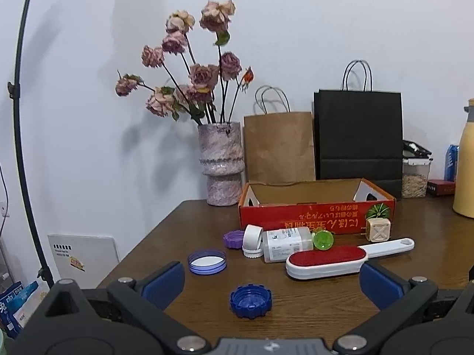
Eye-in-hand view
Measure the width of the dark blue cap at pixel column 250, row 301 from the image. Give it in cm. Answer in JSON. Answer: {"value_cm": 5.4}
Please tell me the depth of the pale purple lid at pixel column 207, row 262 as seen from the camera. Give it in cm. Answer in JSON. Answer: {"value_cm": 46.5}
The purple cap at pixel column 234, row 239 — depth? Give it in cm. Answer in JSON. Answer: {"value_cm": 52.4}
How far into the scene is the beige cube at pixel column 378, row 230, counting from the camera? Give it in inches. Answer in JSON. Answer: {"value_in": 20.2}
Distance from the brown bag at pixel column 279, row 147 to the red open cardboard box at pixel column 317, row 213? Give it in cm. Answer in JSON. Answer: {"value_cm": 32.3}
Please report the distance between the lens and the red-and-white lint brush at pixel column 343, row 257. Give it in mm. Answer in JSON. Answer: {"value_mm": 412}
